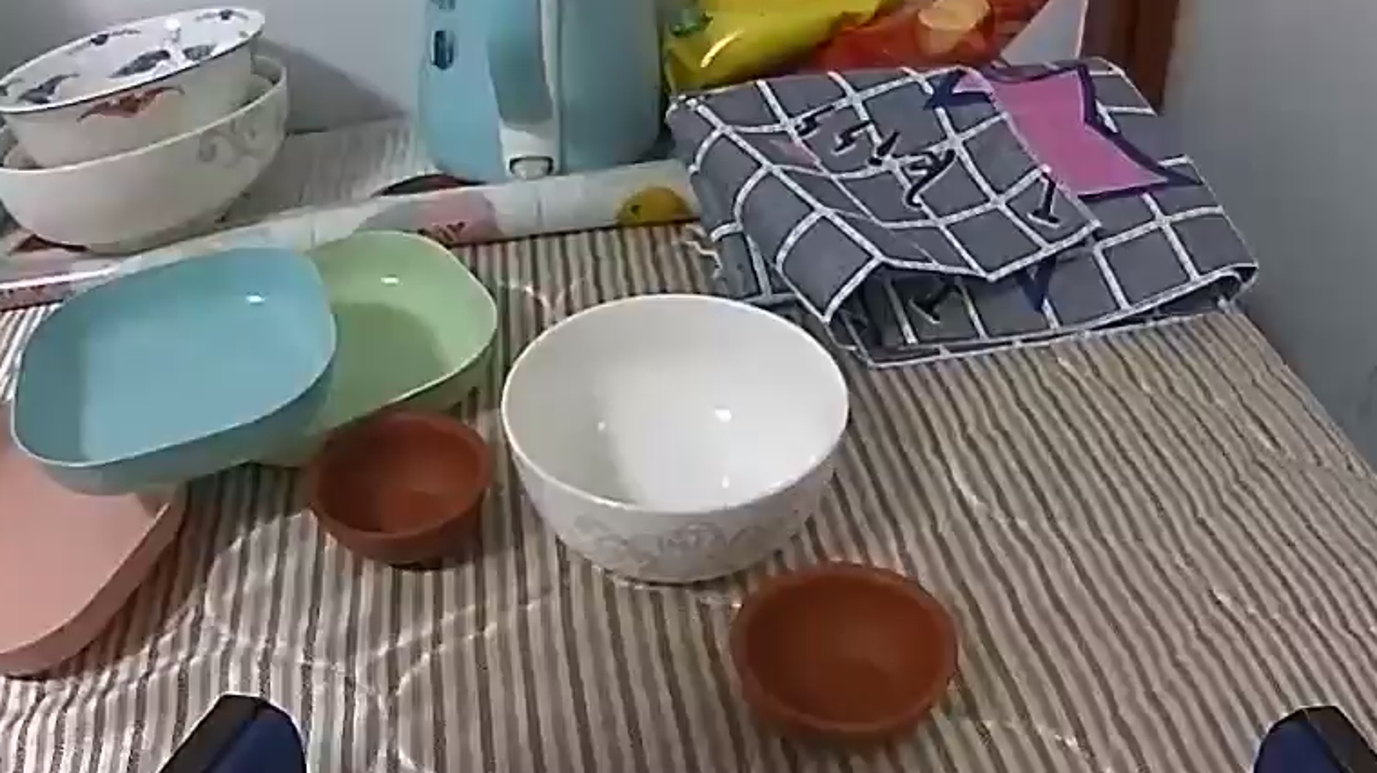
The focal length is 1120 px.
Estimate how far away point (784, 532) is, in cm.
37.7
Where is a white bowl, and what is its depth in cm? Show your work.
Position in the image: (672, 425)
Edge pixels: (505, 438), (840, 438)
Size in pixels = 840 - 505 = 335 px
Real size ≈ 11.7 cm
Depth = focal length * real size / size in pixels = 1120 * 11.7 / 335 = 39.1 cm
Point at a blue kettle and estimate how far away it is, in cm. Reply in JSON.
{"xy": [541, 24], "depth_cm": 51.1}
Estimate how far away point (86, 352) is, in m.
0.43
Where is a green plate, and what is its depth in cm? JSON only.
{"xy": [410, 311], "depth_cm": 51.8}
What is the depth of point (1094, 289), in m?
0.54
